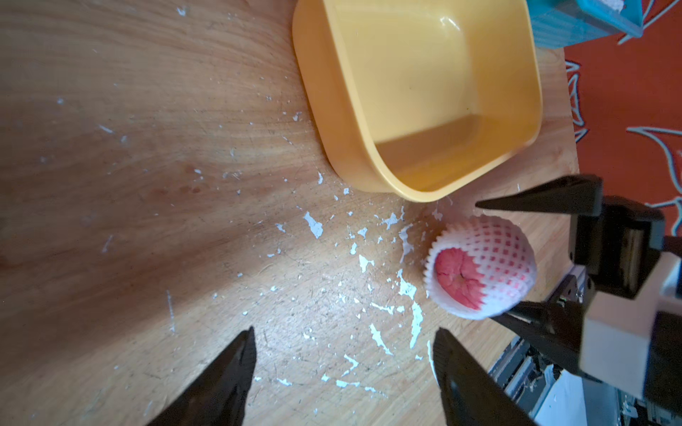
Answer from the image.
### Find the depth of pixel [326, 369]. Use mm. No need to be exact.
175mm

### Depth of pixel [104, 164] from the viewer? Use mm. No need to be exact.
116mm

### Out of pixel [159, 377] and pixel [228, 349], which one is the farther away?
Pixel [159, 377]

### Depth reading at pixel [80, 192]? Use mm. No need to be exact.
111mm

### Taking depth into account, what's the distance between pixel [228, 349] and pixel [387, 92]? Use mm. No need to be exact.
209mm

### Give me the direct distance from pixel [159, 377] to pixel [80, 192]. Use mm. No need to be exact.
94mm

